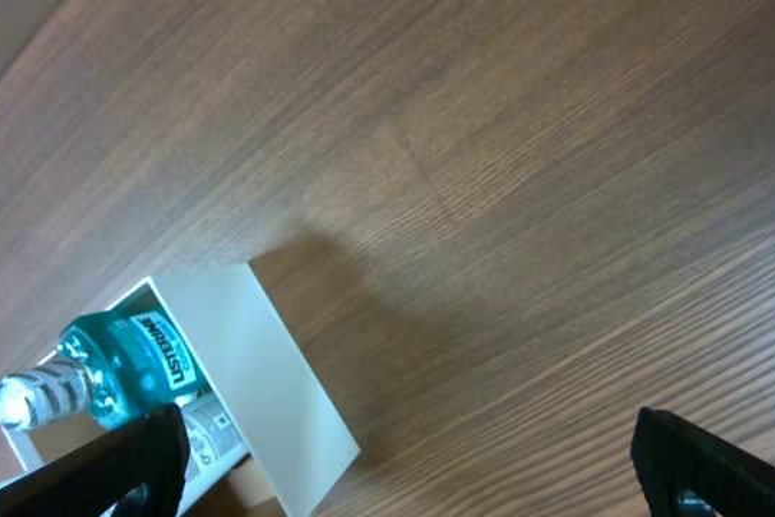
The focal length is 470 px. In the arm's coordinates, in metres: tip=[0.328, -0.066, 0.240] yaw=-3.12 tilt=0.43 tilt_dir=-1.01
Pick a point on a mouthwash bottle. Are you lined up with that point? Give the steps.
Mouthwash bottle: pixel (121, 368)
Where the gripper would land: (504, 284)
Error right in the picture ≈ -0.213 m
Error up in the picture ≈ -0.041 m
Picture right, in the arm's axes = (cos(yaw), sin(yaw)) = (cos(-3.12), sin(-3.12)) = (-1.000, -0.022)
Picture up, in the arm's axes = (-sin(yaw), cos(yaw)) = (0.022, -1.000)
Move = error right × picture right + error up × picture up = -0.213 × (-1.000, -0.022) + (-0.041) × (0.022, -1.000) = (0.212, 0.046) m
Goal = tip + move = (0.328, -0.066) + (0.212, 0.046) = (0.540, -0.020) m
Length of the move = √(0.212² + 0.046²) = 0.217 m
Lined up (within 0.02 m)? 0.217 ≥ 0.02, so no
